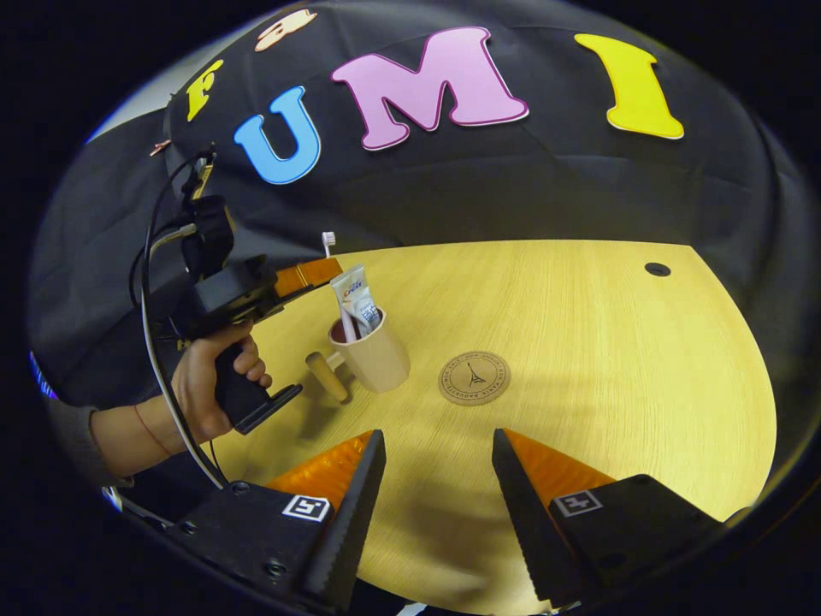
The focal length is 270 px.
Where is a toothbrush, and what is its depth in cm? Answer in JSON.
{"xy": [349, 323], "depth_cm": 30.2}
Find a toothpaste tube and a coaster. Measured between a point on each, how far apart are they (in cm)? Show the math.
Toothpaste tube: pixel (349, 283), depth ≈ 29.4 cm
Coaster: pixel (475, 377), depth ≈ 31.2 cm
Offset across the image ≈ 18.8 cm
Depth offset = 31.2 - 29.4 = 1.8 cm
Straight-line distance = sqrt(offset across the image^2 + depth offset^2) = sqrt(18.8^2 + 1.8^2) = 18.9 cm
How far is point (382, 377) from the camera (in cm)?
32.3
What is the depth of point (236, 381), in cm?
18.1
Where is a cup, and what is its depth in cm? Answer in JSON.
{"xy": [375, 358], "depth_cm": 30.8}
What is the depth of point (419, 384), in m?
0.328
